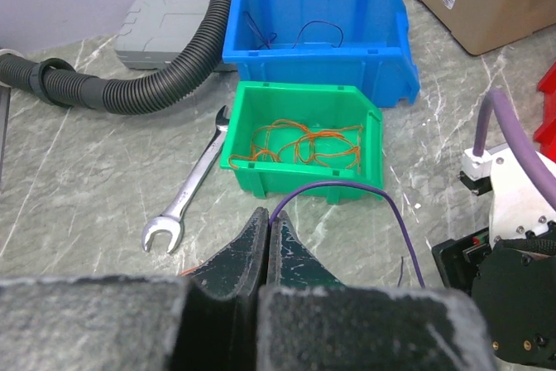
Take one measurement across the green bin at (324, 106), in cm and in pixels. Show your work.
Actual size ~ 18.7 cm
Edge pixels: (226, 139), (381, 139)
Apparent size = 381 - 226 = 155 px
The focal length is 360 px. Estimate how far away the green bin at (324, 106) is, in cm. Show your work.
Distance = focal length * actual size / apparent size = 360 * 18.7 / 155 = 43.4 cm
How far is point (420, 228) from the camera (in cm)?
41.6
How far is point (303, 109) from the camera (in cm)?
45.6
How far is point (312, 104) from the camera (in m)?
0.445
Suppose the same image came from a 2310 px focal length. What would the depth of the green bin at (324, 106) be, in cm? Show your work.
Distance = focal length * actual size / apparent size = 2310 * 18.7 / 155 = 278.7 cm
